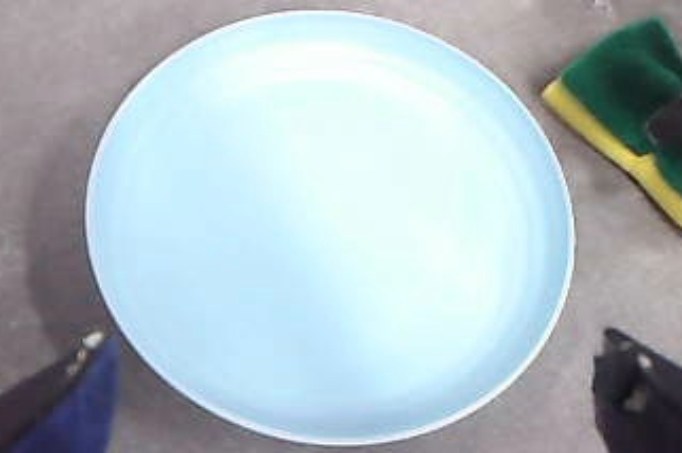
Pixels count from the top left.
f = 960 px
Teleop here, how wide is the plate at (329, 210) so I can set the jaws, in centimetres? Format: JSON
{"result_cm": 20.3}

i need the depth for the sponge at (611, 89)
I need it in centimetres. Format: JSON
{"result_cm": 44.7}

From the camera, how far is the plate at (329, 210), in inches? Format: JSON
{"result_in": 16.6}

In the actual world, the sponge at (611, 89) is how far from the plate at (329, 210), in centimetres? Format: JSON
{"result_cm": 14.4}

